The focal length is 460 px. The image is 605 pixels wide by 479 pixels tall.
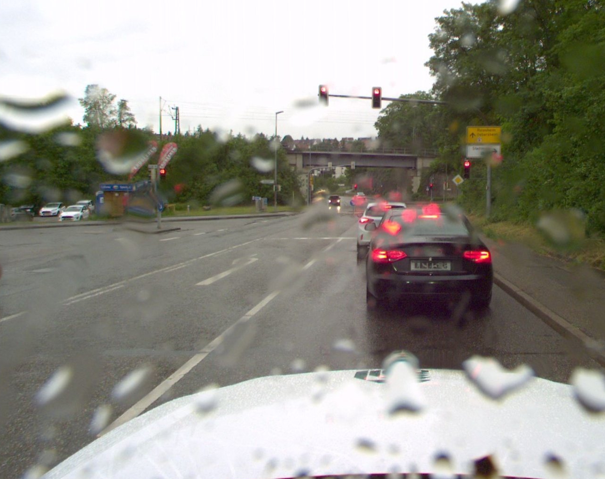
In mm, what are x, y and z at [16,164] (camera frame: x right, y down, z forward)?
(-32358, -9021, 59485)

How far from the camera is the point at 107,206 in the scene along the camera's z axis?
37.5m

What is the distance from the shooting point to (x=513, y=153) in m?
22.2

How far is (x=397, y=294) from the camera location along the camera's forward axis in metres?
5.69

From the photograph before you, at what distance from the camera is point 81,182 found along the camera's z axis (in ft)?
218

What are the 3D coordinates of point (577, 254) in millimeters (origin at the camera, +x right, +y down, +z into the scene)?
(6509, 380, 9863)

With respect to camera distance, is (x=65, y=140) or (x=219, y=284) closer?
(x=219, y=284)

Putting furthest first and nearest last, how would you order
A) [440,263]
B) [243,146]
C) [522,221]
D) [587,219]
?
[243,146]
[522,221]
[587,219]
[440,263]

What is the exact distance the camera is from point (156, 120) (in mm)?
24417

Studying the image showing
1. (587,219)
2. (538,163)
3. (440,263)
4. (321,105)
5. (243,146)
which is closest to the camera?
(440,263)

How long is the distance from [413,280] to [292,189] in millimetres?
61776

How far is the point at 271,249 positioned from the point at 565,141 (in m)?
9.42

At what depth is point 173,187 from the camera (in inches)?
2468

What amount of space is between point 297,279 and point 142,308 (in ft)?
9.00

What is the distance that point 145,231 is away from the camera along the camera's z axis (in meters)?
23.4

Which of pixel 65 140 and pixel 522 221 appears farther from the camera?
pixel 65 140

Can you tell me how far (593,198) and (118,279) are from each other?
1100 cm

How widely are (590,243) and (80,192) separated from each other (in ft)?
200

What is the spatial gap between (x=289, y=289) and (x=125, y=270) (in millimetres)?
5026

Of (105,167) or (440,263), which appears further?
(105,167)

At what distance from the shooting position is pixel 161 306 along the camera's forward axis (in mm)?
7128

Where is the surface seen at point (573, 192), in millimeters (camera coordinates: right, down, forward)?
(7353, -1223, 11156)

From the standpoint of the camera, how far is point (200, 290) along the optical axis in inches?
321
